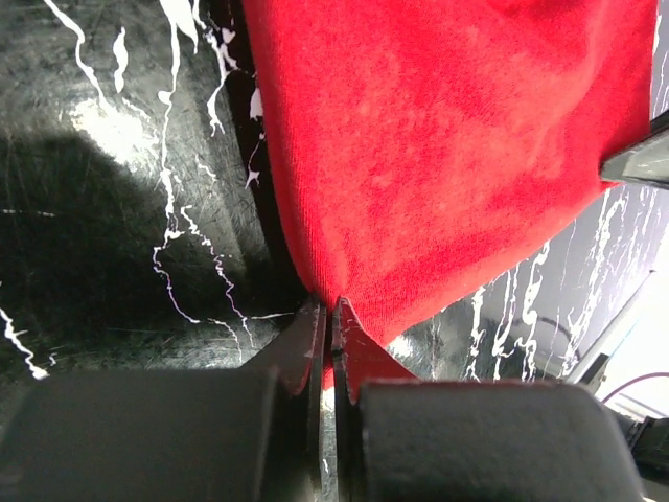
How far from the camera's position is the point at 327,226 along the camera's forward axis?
131mm

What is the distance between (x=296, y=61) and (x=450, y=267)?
0.346 feet

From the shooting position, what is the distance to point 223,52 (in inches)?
4.01

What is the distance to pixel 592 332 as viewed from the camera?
47.9cm

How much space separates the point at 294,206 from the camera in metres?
0.121

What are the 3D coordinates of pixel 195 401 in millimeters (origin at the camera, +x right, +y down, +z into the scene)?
(-14, 14, 39)

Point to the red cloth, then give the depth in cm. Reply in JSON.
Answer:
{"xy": [439, 157], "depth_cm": 15.6}

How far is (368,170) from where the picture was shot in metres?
0.137

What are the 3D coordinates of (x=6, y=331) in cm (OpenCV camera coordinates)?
(-7.4, 1.7, 9.1)

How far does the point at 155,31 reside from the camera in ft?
0.297

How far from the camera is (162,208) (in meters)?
0.105

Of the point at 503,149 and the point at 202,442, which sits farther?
the point at 503,149

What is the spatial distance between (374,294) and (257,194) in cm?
5.9

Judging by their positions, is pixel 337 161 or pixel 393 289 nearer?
pixel 337 161

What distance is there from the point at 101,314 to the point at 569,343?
0.447m

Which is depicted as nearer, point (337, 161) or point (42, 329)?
point (42, 329)

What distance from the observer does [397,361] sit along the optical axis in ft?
0.290

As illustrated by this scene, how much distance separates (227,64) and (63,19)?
0.035 m
